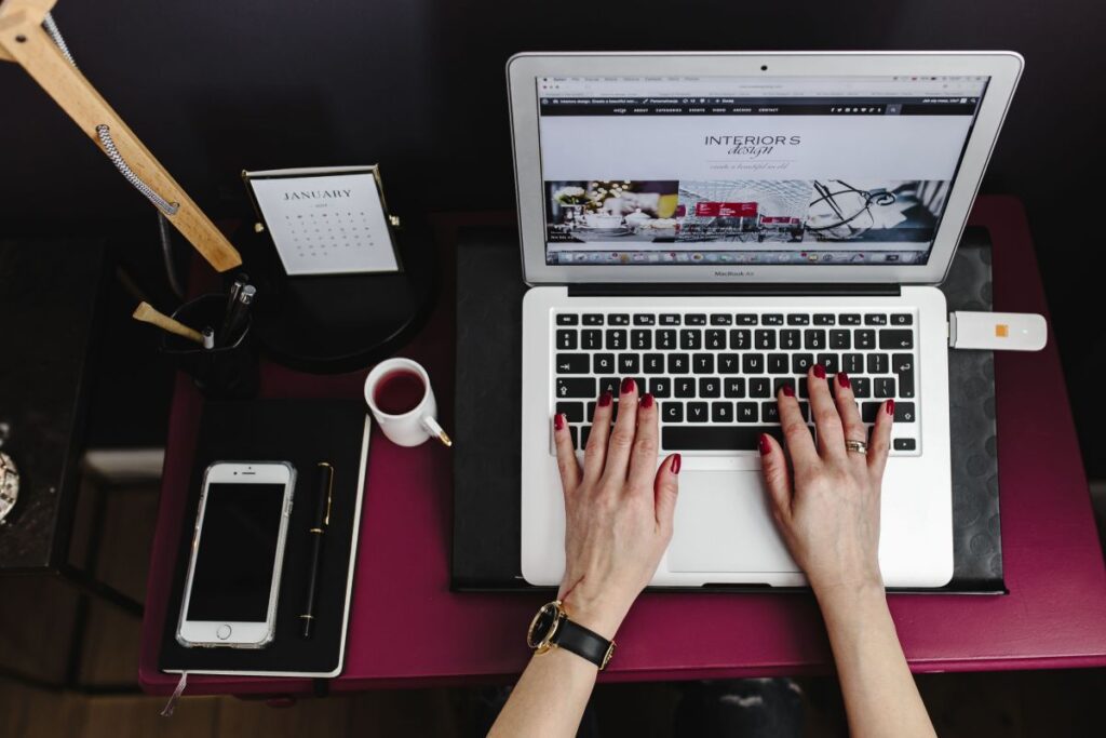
- the black calendar stand at (x=339, y=306) camera depth (mm): 989
- camera depth of the laptop keyboard at (x=732, y=370) (mm): 919
- the laptop at (x=745, y=273) camera distance (mm): 921
- estimated 3D distance, the laptop at (x=745, y=273) to the black calendar stand at (x=339, y=306) (mm): 322
